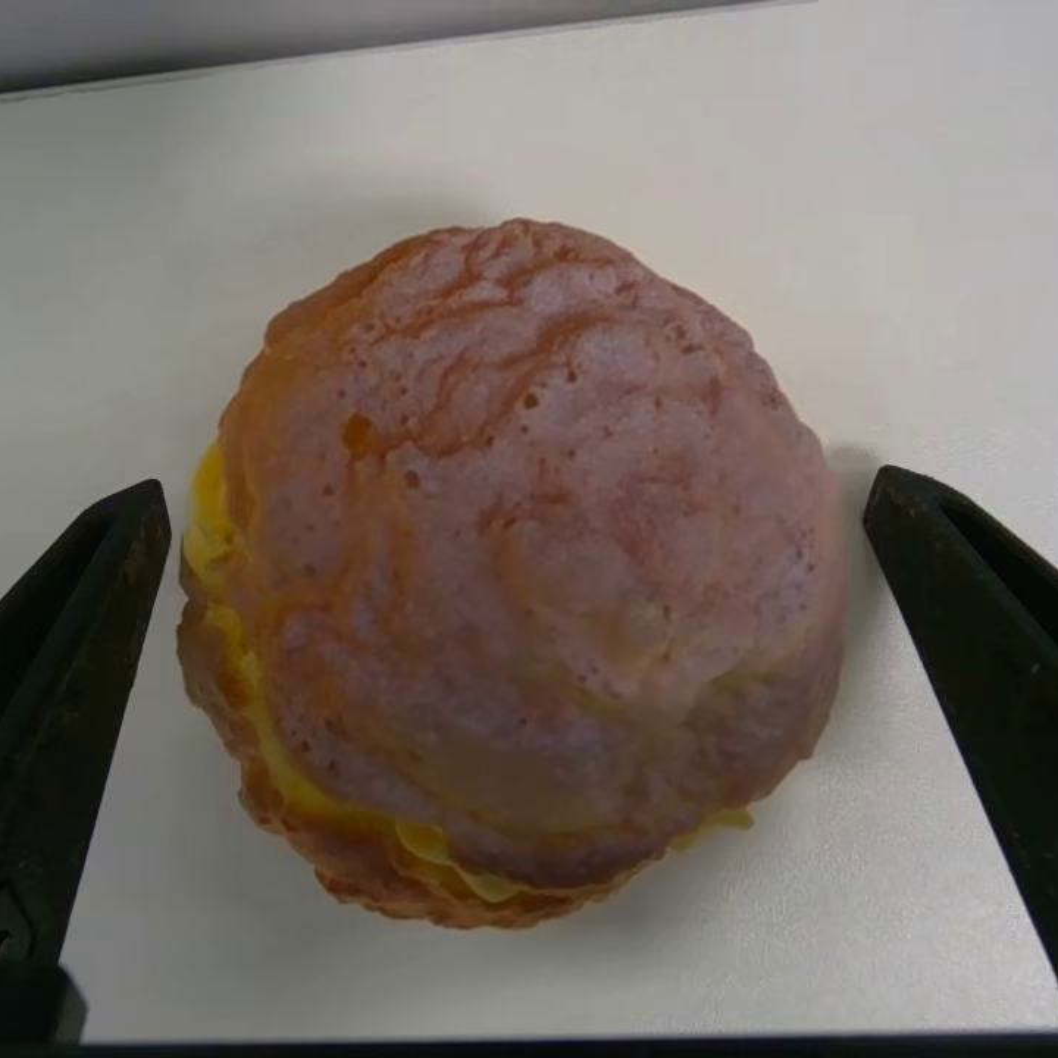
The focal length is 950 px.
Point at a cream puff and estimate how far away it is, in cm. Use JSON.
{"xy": [515, 575], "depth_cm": 7.9}
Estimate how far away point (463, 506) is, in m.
0.080
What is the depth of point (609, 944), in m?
0.139
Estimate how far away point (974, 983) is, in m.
0.133
